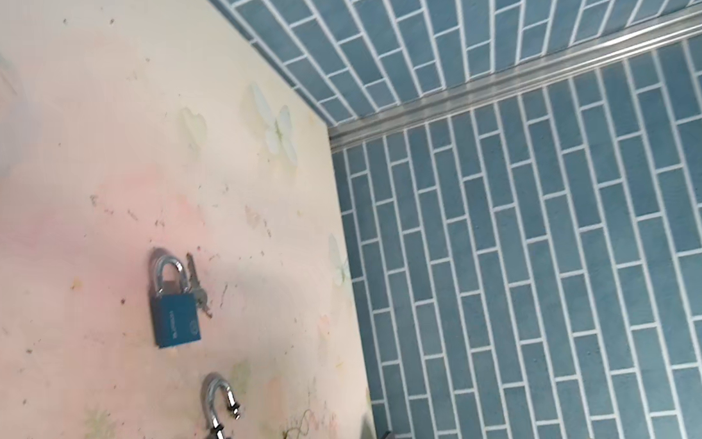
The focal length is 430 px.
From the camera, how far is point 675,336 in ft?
2.085

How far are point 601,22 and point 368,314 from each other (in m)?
0.574

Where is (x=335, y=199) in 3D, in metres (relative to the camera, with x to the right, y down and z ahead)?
(-0.028, -0.026, 0.756)

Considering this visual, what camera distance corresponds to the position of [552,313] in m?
0.697

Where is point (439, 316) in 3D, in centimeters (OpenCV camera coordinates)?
(15.8, 16.8, 75.7)

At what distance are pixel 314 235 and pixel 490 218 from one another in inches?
12.78

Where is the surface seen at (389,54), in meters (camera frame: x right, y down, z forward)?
(0.055, -0.218, 0.659)

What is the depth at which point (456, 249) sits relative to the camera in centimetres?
76.6

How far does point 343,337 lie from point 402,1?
43.4 centimetres

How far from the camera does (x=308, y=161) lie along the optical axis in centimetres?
66.8

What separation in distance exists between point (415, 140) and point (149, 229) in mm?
586

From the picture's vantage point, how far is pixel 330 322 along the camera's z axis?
1.996 feet

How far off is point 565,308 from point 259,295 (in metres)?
0.517

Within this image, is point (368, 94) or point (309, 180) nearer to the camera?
point (309, 180)

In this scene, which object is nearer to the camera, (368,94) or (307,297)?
(307,297)

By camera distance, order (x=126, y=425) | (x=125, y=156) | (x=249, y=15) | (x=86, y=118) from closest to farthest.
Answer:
(x=126, y=425), (x=86, y=118), (x=125, y=156), (x=249, y=15)

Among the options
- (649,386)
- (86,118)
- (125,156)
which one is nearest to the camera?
(86,118)

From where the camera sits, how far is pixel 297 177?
0.613 m

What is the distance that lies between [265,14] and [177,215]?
28.7 centimetres

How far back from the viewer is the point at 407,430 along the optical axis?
744 mm

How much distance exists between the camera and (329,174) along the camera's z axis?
0.757 meters

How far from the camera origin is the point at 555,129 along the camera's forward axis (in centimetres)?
74.4

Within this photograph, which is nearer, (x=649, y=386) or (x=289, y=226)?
(x=289, y=226)
